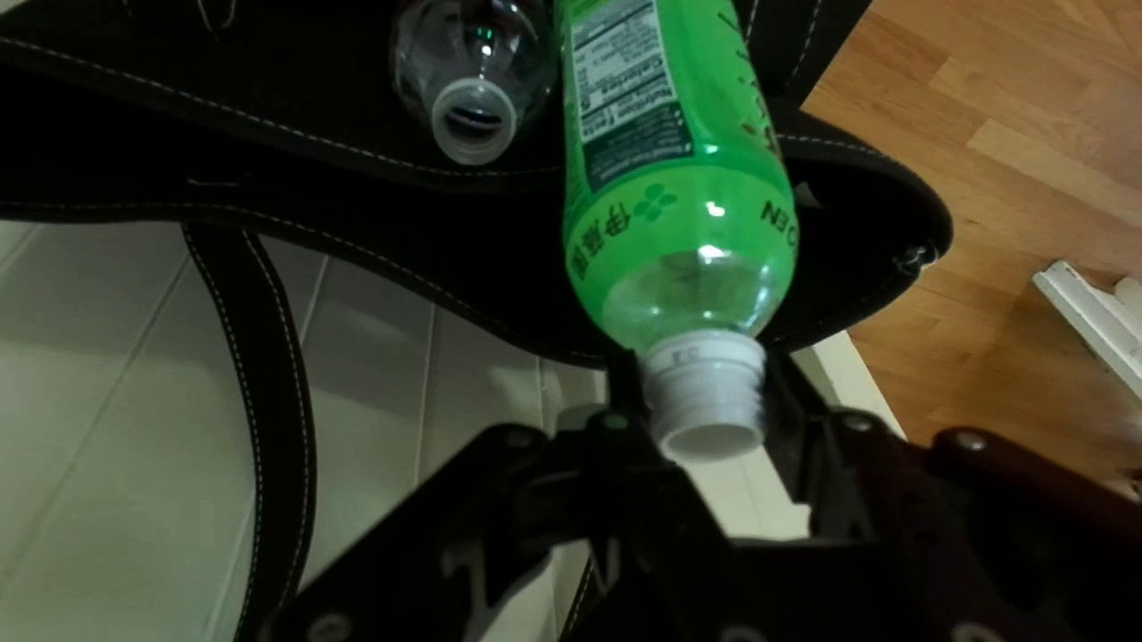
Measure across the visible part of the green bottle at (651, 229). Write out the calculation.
Real size ≈ 6.0 cm
Opposite edges: (563, 233), (797, 224)
Size in pixels = √((797 - 563)² + (233 - 224)²) = 234 px
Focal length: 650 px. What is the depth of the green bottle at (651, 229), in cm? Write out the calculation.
Distance from the camera = focal length · real size / size in pixels = 650 · 6.0 / 234 = 16.7 cm
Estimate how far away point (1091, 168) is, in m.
1.190
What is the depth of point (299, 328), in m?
0.427
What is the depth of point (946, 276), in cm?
134.1
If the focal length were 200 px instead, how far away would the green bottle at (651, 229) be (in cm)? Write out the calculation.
Distance from the camera = focal length · real size / size in pixels = 200 · 6.0 / 234 = 5.1 cm
